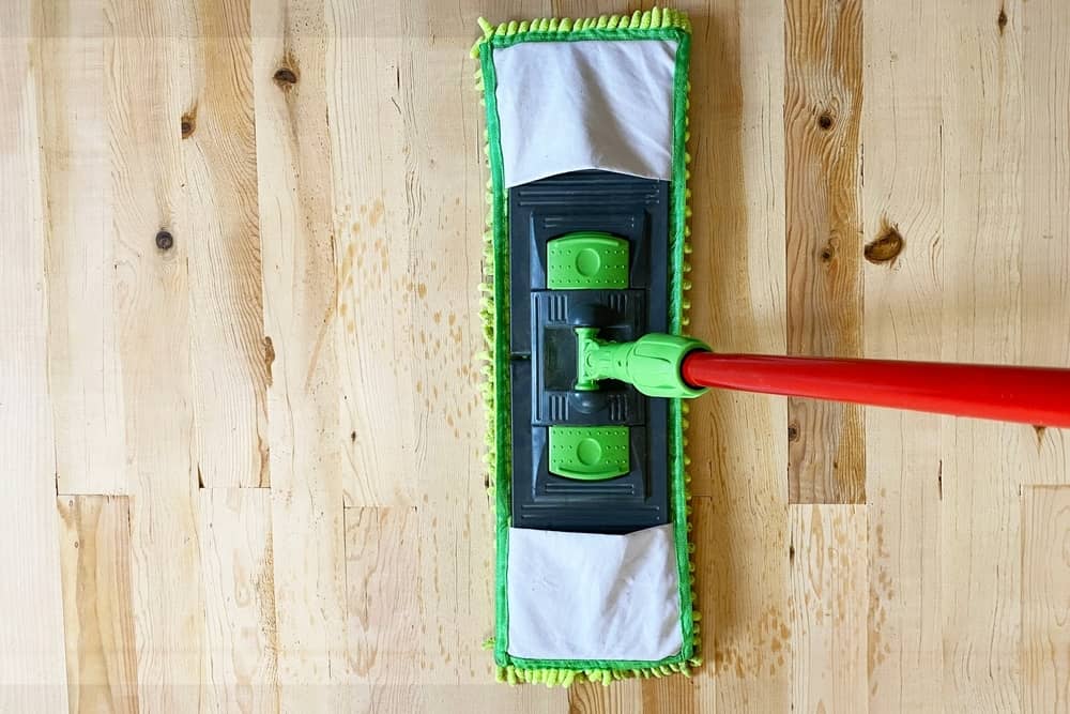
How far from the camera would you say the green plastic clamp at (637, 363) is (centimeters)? 62.5
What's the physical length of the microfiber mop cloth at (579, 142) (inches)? 18.0
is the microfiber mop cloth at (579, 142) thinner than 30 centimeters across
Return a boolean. True
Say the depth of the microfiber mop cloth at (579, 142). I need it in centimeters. 72.0
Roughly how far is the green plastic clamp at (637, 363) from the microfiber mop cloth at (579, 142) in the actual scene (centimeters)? 17.9
